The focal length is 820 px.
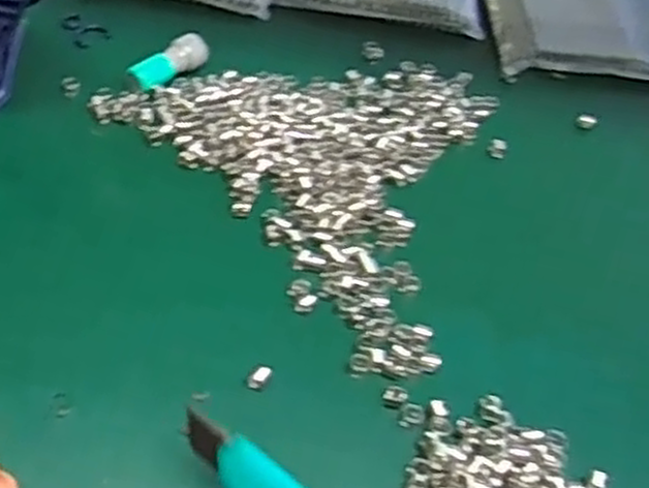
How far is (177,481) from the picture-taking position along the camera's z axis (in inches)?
15.61

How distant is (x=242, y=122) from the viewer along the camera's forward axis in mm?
571

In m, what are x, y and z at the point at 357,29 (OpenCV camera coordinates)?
(0.027, -0.181, 0.680)

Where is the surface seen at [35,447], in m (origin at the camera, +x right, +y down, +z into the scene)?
(-0.139, 0.097, 0.399)

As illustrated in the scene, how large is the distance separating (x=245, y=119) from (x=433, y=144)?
0.445 feet

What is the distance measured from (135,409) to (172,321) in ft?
0.198

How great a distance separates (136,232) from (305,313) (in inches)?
4.59

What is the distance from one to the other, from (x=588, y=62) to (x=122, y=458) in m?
0.495

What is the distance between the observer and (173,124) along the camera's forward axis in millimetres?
561

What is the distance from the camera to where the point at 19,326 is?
44.4 cm

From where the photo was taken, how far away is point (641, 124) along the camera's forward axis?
25.54 inches

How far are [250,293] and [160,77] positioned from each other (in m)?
0.197

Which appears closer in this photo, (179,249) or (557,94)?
(179,249)

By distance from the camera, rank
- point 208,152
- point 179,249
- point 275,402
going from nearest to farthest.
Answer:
1. point 275,402
2. point 179,249
3. point 208,152

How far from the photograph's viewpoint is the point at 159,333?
455mm

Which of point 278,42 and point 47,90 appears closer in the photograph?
point 47,90

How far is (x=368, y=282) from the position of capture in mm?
489

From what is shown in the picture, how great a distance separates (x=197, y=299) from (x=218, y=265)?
0.028 meters

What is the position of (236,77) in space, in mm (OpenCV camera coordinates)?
(-66, -125, 603)

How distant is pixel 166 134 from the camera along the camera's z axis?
1.822ft

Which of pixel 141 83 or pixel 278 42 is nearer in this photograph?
pixel 141 83

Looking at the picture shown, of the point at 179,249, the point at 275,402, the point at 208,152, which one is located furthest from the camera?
the point at 208,152

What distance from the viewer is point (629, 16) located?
2.360ft
